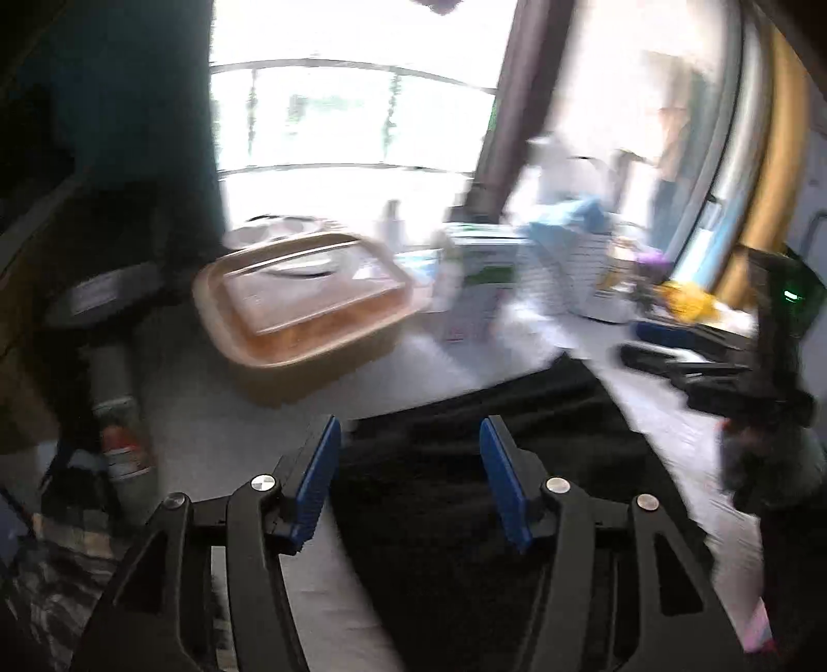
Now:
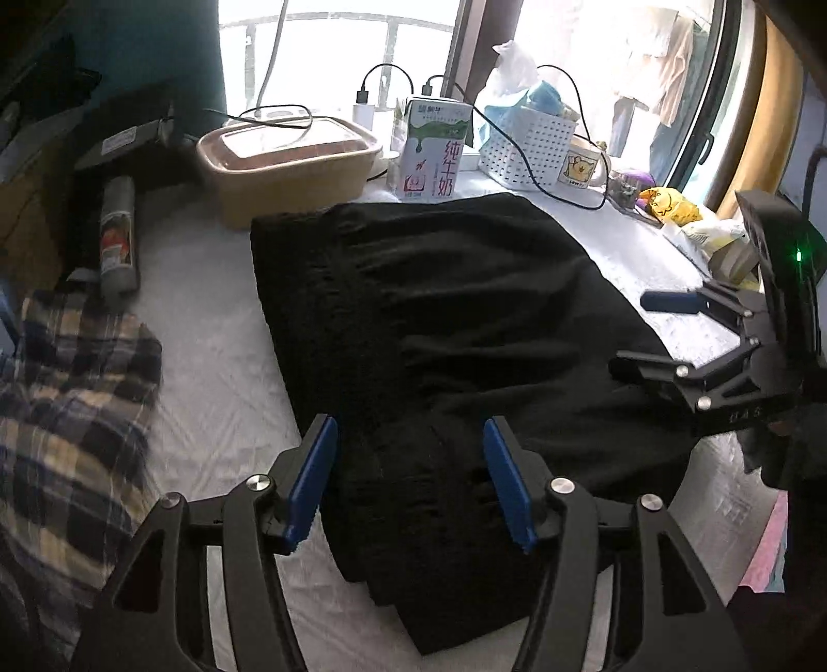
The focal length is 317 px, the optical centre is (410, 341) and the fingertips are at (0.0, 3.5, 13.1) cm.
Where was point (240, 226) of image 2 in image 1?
[263, 403]
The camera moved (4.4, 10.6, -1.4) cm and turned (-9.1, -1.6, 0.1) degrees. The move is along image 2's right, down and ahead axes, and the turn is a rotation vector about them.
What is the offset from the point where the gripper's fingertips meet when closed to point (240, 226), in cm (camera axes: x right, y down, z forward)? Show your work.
Same point in image 1: (263, 403)
Lens distortion: too large to triangulate
Depth by eye: about 22.0 cm
Right of the camera: about -13.9 cm
Down from the camera: about -9.4 cm
From the fingertips = (right, down, depth) - fingertips = (-13.9, -9.4, 22.0) - (0.0, 3.5, 13.1) = (-13.9, -12.9, 8.9) cm
Would closing now pinch that exact spot? no
